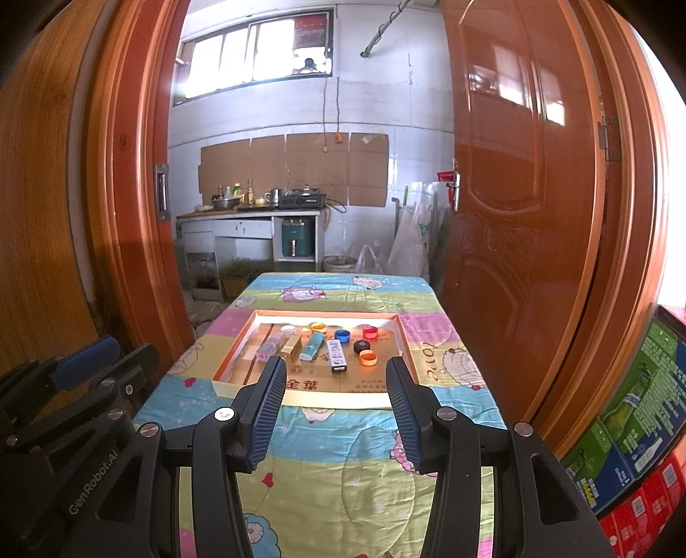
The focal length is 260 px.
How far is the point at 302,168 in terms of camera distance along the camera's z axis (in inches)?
83.57

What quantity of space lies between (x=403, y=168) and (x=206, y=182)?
1.868 m

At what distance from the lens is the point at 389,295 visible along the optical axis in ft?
2.314

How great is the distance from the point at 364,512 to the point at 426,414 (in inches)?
8.65

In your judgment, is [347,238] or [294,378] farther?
[347,238]

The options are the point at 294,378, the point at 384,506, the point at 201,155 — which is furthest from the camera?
the point at 201,155

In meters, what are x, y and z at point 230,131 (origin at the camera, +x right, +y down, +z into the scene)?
(-1.011, -1.532, 2.013)

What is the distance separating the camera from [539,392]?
49.8cm

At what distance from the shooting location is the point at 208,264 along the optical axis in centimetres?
205.1

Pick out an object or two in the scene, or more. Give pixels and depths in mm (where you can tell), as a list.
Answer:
- teal box [312,347]: 452 mm
- red cap [369,332]: 519 mm
- white box [335,354]: 432 mm
- shallow cardboard tray [405,350]
- orange cap [367,357]: 443 mm
- patterned cloth [343,464]: 261 mm

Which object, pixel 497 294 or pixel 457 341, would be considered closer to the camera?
pixel 457 341

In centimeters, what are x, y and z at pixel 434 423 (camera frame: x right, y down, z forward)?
(3.1, 4.2, 7.4)

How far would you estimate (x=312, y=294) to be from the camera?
2.315 ft

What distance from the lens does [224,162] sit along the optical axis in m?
2.127

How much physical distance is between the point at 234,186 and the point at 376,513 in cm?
254.4

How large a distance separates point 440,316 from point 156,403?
23.85 inches

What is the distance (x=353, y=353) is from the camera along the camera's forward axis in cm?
45.7

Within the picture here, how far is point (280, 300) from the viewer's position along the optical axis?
666 mm
